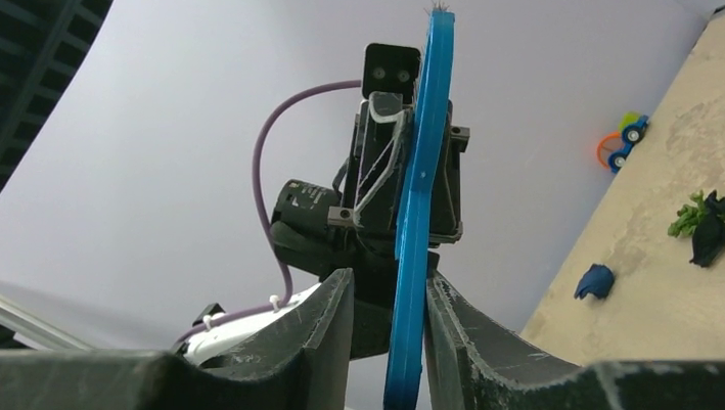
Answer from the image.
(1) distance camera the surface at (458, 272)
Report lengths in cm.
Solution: 78.4 centimetres
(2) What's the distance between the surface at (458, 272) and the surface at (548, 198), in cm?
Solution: 20.5 centimetres
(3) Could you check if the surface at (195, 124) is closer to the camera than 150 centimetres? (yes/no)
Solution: yes
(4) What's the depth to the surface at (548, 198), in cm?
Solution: 76.6 centimetres
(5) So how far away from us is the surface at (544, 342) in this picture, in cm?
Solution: 63.7 centimetres
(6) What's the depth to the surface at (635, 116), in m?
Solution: 0.693 metres
